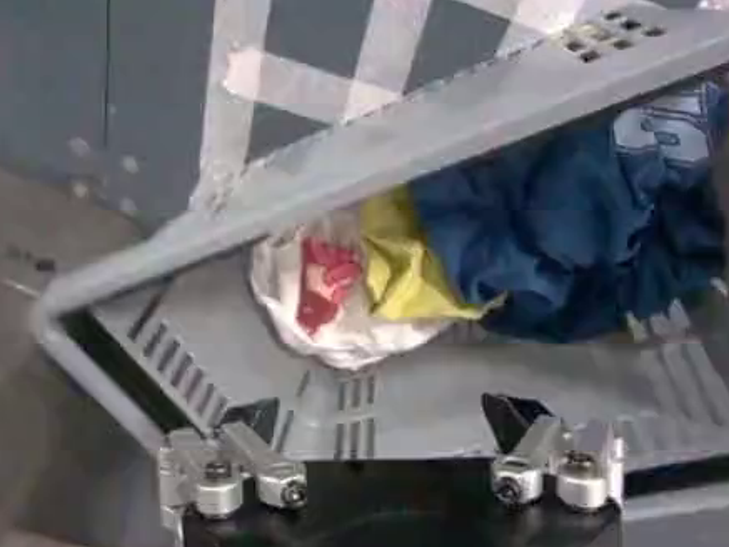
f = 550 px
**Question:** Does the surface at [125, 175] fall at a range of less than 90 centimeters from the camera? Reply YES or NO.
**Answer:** YES

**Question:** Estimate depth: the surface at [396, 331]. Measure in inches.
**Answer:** Roughly 22.4 inches

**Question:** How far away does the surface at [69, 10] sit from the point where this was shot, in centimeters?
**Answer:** Roughly 49.4 centimeters

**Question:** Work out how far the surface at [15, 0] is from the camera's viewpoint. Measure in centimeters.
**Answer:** Roughly 49.1 centimeters

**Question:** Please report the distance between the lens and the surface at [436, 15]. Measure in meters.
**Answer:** Roughly 0.481 meters

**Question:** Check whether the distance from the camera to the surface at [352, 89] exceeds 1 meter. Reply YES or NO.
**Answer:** NO

